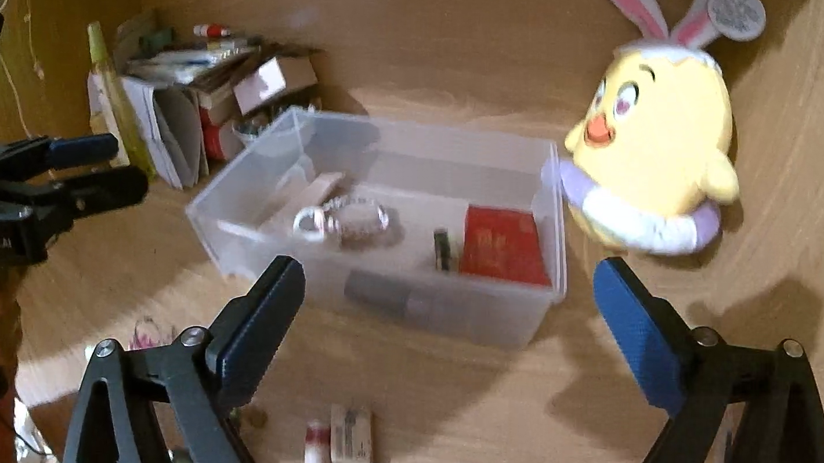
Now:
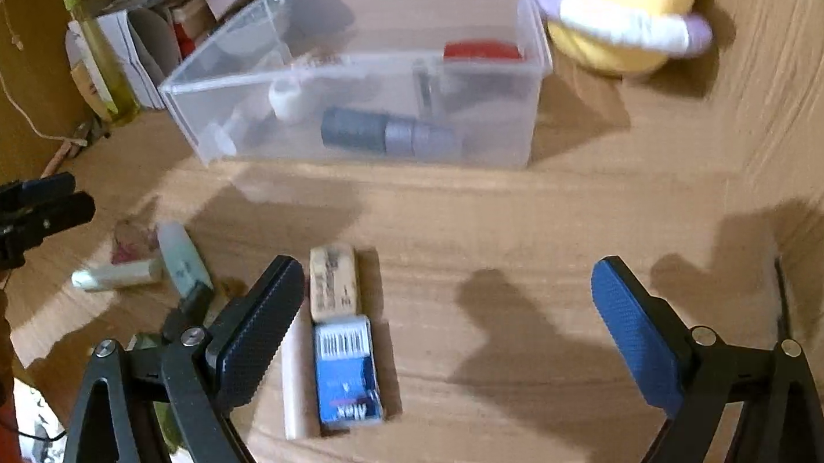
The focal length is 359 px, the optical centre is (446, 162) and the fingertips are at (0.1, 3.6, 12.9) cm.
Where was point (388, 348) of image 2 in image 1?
out of view
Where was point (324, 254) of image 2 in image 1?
[343, 410]
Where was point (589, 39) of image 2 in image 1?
[606, 233]
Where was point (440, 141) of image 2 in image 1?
[453, 318]
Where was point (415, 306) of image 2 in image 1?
[417, 460]
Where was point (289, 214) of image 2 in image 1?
[307, 357]
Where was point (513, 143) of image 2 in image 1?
[520, 331]
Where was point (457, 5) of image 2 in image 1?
[485, 160]
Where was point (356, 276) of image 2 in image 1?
[371, 433]
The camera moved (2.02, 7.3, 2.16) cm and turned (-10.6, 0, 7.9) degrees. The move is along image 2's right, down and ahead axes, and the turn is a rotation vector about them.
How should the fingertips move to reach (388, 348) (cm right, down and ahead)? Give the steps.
In image 1: out of view, so can't triangulate
Depth ≈ 14.6 cm
Right of the camera ≈ -2.6 cm
Down from the camera ≈ 8.5 cm
From the fingertips = (right, down, depth) - fingertips = (-2.6, 8.5, 14.6) - (0.1, 3.6, 12.9) = (-2.7, 4.9, 1.7) cm
Between the fingers? no
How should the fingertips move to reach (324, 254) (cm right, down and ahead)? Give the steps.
In image 1: (343, 410)
Lens distortion: too large to triangulate
Depth ≈ 17.2 cm
Right of the camera ≈ -6.3 cm
Down from the camera ≈ 4.7 cm
From the fingertips = (right, down, depth) - fingertips = (-6.3, 4.7, 17.2) - (0.1, 3.6, 12.9) = (-6.4, 1.1, 4.3) cm
Between the fingers? no
